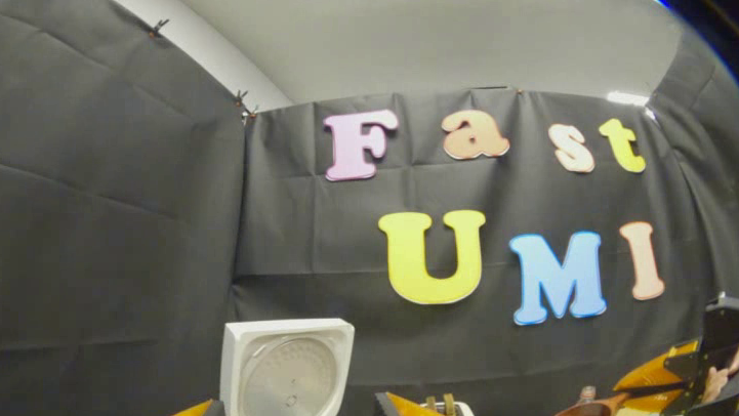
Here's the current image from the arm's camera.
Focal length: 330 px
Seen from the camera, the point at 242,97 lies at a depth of 1512 mm.
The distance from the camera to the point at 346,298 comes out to 1022 mm.
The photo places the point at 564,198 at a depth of 1046 mm.
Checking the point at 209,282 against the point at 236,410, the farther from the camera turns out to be the point at 209,282.
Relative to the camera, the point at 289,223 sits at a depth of 1186 mm.
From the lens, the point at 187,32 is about 1947 mm away.
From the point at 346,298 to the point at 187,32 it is 2511 mm.
